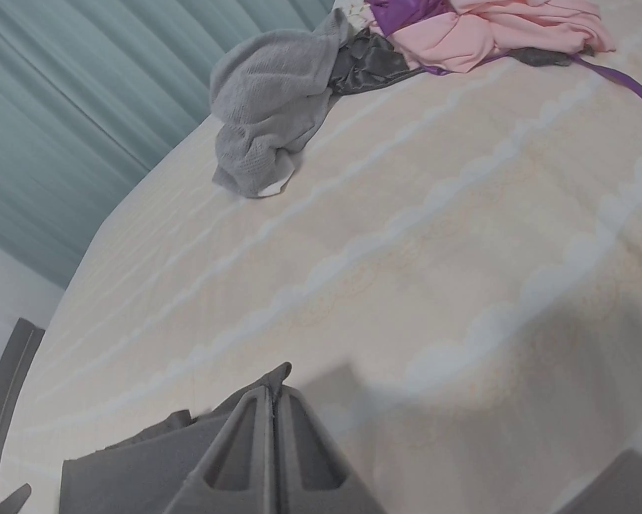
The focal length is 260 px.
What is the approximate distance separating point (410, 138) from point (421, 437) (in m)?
0.19

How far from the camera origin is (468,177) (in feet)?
0.48

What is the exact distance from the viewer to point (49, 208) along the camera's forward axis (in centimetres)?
115.9

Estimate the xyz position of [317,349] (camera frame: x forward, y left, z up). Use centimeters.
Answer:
(13.1, 0.1, -4.8)

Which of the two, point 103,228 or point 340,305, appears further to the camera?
point 103,228

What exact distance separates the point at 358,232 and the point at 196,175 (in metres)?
0.41

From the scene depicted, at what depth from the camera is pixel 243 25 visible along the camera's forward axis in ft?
3.10

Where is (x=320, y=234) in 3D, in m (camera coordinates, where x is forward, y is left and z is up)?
(0.179, 0.000, 0.015)

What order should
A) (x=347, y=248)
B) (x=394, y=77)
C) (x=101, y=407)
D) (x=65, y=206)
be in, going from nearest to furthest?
(x=347, y=248), (x=101, y=407), (x=394, y=77), (x=65, y=206)

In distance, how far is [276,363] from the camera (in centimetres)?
13.7

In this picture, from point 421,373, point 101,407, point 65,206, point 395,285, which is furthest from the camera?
point 65,206

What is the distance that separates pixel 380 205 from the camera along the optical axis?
0.550 feet

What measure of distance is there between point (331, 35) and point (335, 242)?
0.30 metres

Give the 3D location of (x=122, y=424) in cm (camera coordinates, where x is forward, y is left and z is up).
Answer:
(15.8, 16.7, -15.2)

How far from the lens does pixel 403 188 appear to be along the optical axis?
0.17 metres

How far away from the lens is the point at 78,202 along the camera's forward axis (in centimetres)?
123.1

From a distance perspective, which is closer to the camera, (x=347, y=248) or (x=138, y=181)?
(x=347, y=248)

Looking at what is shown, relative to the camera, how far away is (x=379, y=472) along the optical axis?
85 mm

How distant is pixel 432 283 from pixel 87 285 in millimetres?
759

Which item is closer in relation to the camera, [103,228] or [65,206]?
[103,228]

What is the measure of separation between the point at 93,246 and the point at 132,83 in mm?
882

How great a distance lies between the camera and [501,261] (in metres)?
0.11

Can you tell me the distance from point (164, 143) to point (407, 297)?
156.8 centimetres
